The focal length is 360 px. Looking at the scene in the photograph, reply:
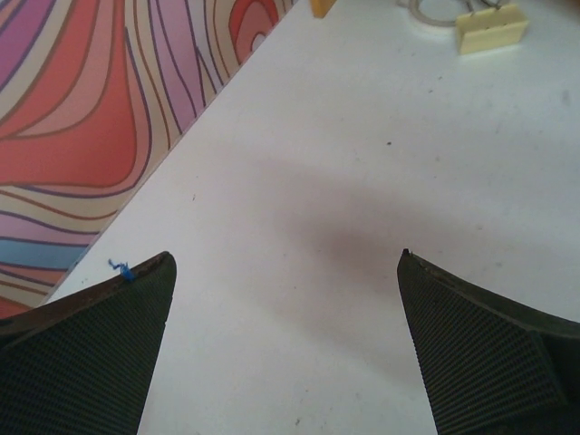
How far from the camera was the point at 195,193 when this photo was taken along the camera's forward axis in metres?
0.330

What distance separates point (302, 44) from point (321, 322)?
30.4 centimetres

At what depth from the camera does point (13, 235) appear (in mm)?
333

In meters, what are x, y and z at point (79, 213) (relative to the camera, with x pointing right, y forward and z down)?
(-0.226, 0.378, -0.004)

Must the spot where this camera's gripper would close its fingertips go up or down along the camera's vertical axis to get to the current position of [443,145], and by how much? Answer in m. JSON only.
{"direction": "up", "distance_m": 0.076}

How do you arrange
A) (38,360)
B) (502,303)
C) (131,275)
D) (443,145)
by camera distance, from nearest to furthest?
(38,360)
(502,303)
(131,275)
(443,145)

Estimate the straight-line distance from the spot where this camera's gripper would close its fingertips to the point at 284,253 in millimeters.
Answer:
128

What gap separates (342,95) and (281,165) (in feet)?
0.308

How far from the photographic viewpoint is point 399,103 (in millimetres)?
319

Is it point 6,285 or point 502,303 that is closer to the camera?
point 502,303

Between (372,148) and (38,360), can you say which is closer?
(38,360)

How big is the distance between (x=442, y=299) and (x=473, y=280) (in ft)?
0.482

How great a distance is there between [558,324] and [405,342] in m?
0.163

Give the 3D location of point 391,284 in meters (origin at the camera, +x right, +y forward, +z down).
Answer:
(0.070, 0.245, 0.046)

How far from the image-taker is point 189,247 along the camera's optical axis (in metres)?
0.302

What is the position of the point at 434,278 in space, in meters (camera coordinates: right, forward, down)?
(0.046, 0.113, 0.020)

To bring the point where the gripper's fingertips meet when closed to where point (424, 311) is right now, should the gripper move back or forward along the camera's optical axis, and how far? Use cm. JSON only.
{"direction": "back", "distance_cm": 2.8}

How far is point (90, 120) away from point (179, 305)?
21.2 centimetres

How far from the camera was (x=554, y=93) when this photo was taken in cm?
28.4

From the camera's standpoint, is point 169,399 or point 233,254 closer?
point 169,399

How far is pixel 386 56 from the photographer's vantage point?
35.2 centimetres

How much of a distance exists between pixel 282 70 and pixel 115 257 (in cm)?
25.3

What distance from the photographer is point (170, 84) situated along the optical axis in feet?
1.340

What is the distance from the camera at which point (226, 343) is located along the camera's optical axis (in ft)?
0.836

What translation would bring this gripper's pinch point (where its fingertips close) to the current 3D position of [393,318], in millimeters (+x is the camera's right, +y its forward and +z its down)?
(70, 84, 49)

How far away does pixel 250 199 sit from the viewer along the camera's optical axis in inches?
12.21

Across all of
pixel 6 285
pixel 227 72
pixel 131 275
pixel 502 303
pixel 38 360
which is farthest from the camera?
pixel 227 72
